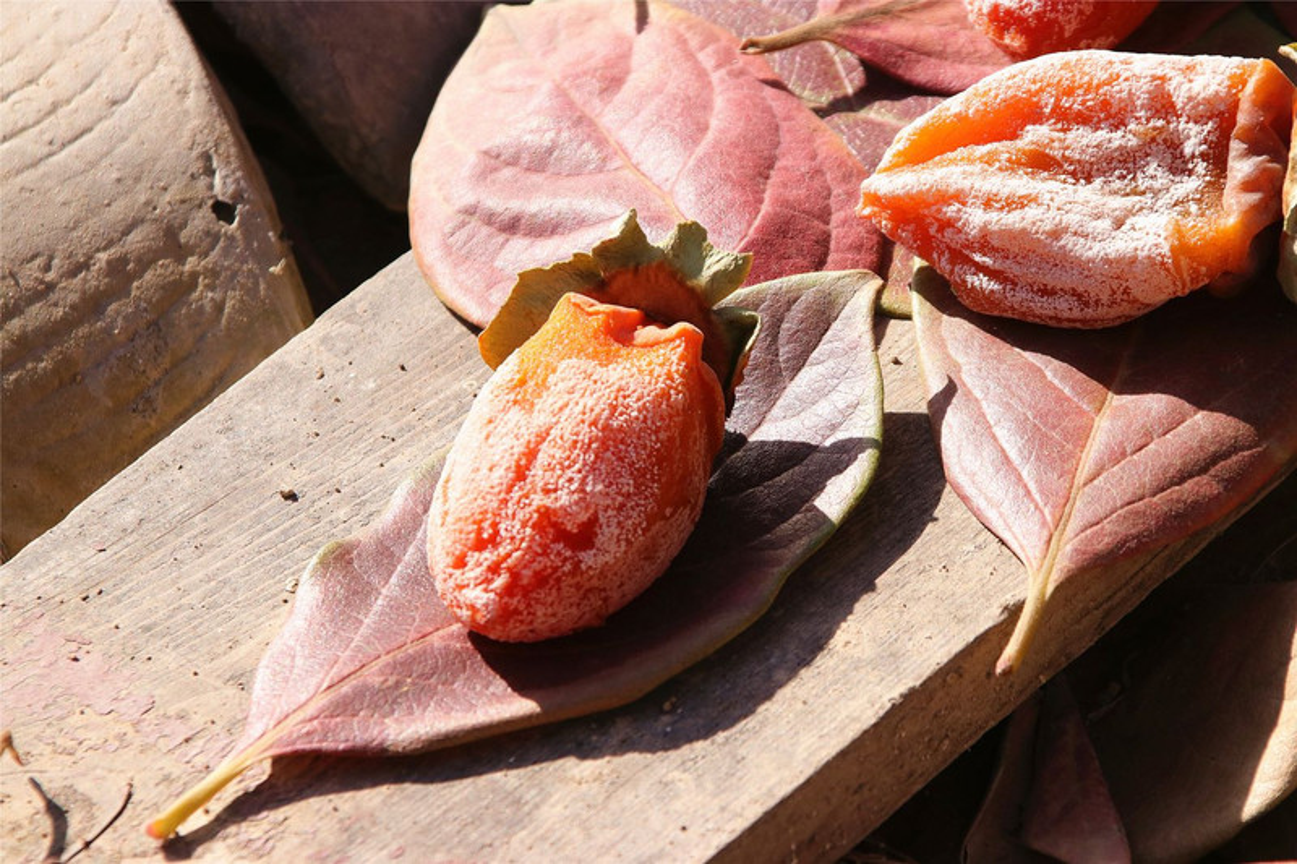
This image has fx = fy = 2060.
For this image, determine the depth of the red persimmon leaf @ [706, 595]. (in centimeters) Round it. Around 30 cm.
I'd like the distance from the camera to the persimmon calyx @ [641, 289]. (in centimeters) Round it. The depth is 30 cm.
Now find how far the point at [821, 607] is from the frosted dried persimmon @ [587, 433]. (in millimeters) ~47 mm
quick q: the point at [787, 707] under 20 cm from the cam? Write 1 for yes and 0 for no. 0
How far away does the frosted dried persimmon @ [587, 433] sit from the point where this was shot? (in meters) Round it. It's roughly 0.28 m from the lens.
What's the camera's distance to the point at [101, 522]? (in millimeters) Estimated at 341 mm.
